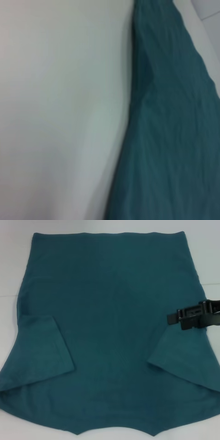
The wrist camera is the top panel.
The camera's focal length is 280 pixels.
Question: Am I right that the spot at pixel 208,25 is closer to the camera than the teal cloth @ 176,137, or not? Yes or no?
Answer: no

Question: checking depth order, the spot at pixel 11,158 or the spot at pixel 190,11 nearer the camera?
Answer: spot at pixel 11,158

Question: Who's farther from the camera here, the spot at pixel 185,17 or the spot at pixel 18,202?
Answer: spot at pixel 185,17

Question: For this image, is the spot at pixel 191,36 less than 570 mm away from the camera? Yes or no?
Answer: no

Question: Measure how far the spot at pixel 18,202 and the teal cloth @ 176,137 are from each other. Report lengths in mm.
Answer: 310

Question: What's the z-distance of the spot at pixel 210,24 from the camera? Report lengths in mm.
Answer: 1025

